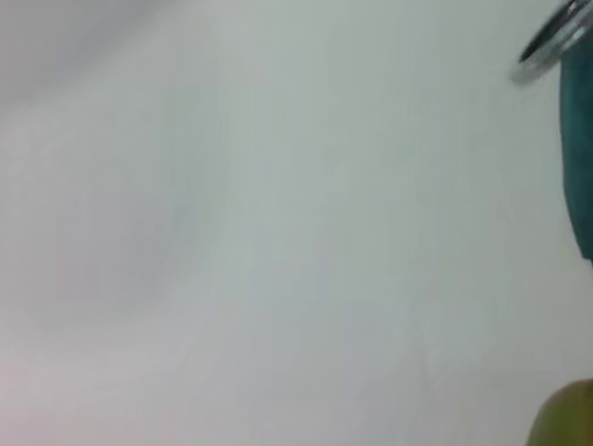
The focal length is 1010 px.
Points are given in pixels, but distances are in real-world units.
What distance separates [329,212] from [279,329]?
31 mm

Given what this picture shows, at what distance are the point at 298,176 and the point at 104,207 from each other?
49 mm

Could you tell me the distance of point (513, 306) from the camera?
0.784 ft

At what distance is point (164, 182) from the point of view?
0.851 ft

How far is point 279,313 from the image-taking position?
0.809 feet

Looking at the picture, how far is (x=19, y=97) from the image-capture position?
0.271m

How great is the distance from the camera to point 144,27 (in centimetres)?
27.2

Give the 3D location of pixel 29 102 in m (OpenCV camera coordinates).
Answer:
(-0.069, -0.031, 0.270)

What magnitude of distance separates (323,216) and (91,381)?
6.7 cm

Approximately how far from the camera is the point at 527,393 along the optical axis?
23.4cm

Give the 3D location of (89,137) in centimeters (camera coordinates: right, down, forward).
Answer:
(-5.3, -2.2, 26.5)

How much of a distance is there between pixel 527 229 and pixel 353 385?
5.6cm

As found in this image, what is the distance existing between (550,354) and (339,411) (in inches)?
2.01

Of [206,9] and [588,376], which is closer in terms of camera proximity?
[588,376]

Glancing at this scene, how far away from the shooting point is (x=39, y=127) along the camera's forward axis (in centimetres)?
26.8

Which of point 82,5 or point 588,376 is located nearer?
point 588,376

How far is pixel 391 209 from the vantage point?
0.249 metres

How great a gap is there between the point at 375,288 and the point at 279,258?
0.025m

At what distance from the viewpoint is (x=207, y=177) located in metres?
0.258

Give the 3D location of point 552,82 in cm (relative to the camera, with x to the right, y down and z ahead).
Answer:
(6.5, -3.6, 25.1)
